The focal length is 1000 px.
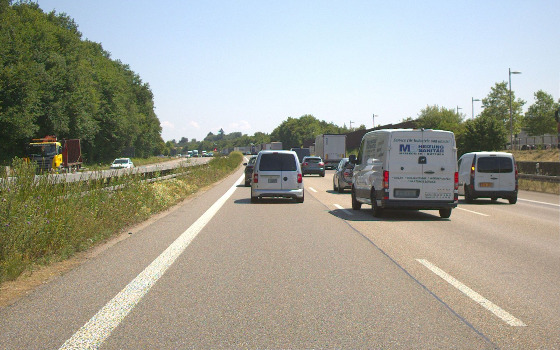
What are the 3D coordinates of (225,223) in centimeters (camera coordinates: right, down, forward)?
(-122, 120, 2307)

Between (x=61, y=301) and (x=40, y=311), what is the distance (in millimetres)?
593

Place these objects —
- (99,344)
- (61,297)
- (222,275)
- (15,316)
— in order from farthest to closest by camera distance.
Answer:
(222,275) → (61,297) → (15,316) → (99,344)

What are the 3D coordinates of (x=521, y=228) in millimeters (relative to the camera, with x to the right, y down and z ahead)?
(5515, 1276, 22608)

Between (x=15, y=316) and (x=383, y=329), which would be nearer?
(x=383, y=329)

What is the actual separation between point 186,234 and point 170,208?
29.8 feet

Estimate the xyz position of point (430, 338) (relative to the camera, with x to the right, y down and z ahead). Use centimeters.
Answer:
(132, 145, 869)

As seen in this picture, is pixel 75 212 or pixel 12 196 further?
pixel 75 212

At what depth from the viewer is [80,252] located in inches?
605

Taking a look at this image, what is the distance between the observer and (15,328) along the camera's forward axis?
29.7ft

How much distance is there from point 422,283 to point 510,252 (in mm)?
4709

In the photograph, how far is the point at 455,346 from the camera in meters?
8.35

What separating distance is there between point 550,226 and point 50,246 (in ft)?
43.1

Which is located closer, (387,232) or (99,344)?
(99,344)

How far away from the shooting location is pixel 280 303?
34.8 ft

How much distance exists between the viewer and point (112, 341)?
27.6ft

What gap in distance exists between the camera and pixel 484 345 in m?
8.48

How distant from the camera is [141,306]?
409 inches

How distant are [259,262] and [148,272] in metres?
2.01

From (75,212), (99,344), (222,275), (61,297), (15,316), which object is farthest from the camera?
(75,212)

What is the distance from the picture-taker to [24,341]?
27.4ft

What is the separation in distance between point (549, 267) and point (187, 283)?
5.53m

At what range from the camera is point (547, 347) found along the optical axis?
8425 millimetres
